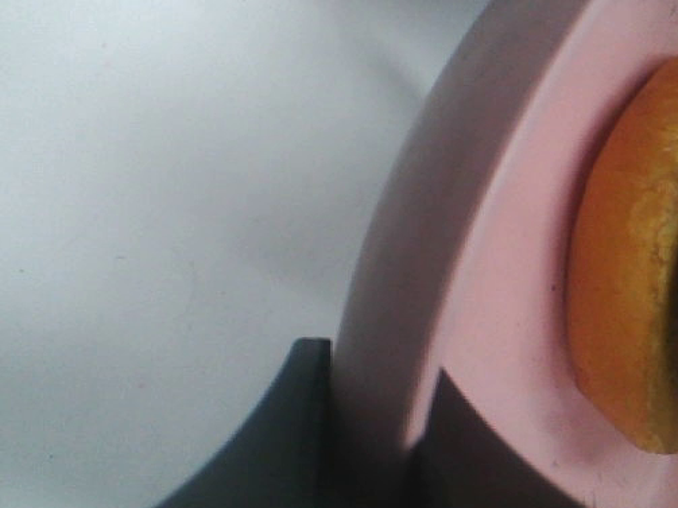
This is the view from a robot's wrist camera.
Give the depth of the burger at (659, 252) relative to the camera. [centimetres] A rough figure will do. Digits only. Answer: 13
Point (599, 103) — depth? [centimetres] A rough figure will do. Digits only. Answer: 13
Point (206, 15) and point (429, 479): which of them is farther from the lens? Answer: point (206, 15)
